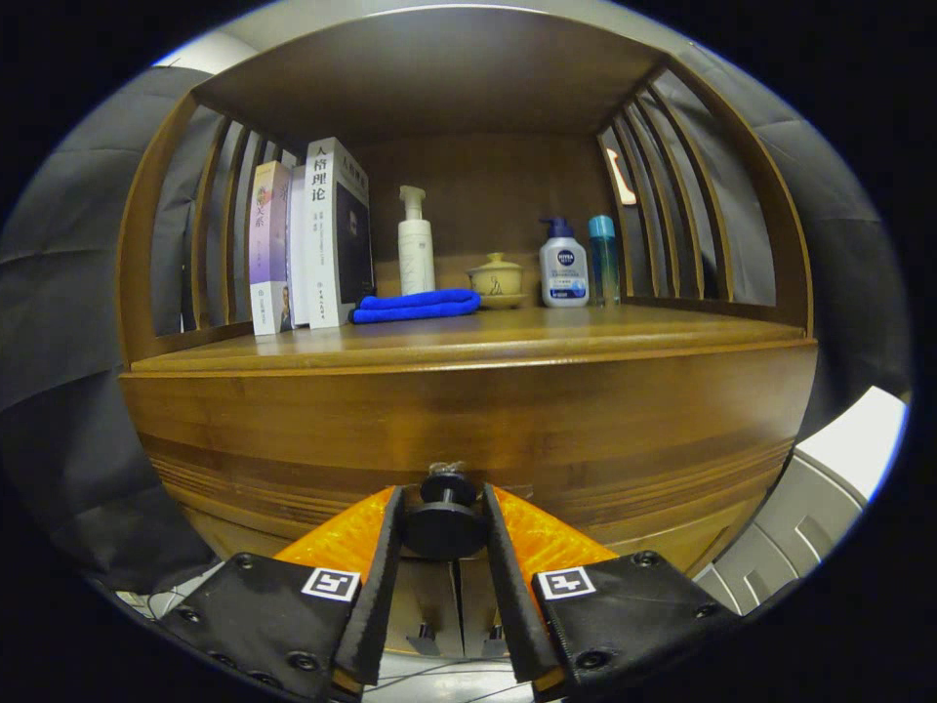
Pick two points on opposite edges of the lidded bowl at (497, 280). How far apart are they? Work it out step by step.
True span ≈ 6.7 cm
Edges: (470, 283), (522, 278)
Span in pixels = sqrt((522 - 470)^2 + (283 - 278)^2) = 52 px
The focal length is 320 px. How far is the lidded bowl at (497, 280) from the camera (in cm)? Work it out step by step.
Depth = focal length * true span / span in pixels = 320 * 6.7 / 52 = 41.2 cm
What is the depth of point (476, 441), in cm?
14.5
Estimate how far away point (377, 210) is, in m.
0.458
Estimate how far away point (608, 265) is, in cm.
36.9
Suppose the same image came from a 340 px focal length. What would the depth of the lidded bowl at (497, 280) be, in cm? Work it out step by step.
Depth = focal length * true span / span in pixels = 340 * 6.7 / 52 = 43.8 cm
